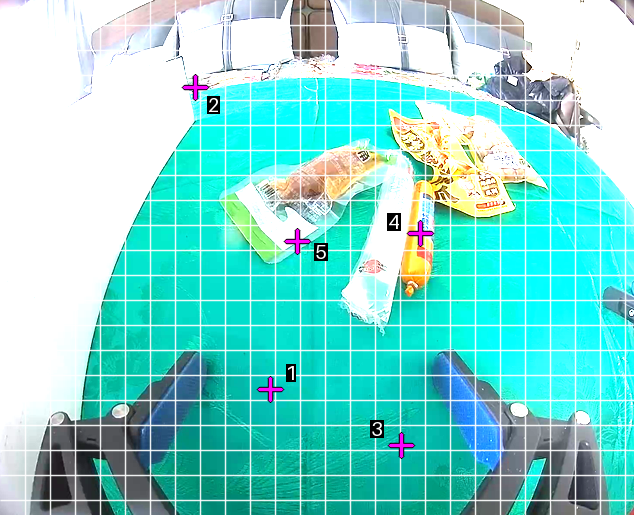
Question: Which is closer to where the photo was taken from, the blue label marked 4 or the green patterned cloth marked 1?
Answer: The green patterned cloth is nearer the lens.

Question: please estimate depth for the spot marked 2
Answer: It's 755 millimeters away.

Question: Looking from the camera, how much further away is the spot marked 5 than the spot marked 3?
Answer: 69 millimeters.

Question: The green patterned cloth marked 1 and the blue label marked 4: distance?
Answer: Approximately 109 millimeters.

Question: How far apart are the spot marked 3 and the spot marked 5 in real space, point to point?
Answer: 119 millimeters or so.

